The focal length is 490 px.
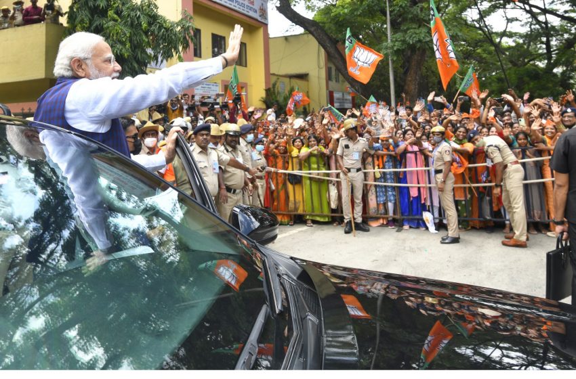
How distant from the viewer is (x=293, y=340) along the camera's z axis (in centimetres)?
134

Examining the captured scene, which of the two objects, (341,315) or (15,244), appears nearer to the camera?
(15,244)

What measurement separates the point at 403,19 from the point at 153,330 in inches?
831

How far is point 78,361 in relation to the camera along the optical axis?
3.53 feet

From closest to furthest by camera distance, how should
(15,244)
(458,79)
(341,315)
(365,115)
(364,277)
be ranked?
(15,244) < (341,315) < (364,277) < (365,115) < (458,79)

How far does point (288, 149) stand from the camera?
985cm

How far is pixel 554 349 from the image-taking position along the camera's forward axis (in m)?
1.42

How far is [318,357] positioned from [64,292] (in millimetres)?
673

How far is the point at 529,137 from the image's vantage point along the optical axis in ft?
25.7

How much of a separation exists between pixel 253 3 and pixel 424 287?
2332 centimetres

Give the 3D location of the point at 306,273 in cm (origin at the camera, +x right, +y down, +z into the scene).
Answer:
(7, 33, 195)

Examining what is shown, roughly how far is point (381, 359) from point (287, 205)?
8.58 meters

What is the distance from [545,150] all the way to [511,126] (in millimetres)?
1784

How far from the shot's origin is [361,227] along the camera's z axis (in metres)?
8.85

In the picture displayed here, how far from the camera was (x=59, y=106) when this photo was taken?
2180 millimetres

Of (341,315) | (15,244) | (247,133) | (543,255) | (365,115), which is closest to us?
(15,244)

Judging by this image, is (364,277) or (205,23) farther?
(205,23)

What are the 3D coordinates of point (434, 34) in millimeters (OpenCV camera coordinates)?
(3101, -3272, 10383)

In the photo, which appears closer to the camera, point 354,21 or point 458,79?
point 458,79

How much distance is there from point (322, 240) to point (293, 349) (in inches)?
279

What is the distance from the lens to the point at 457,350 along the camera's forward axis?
1380mm

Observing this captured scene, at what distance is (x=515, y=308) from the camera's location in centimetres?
183

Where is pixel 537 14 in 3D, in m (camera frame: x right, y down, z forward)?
(11.98, -8.43, 23.64)
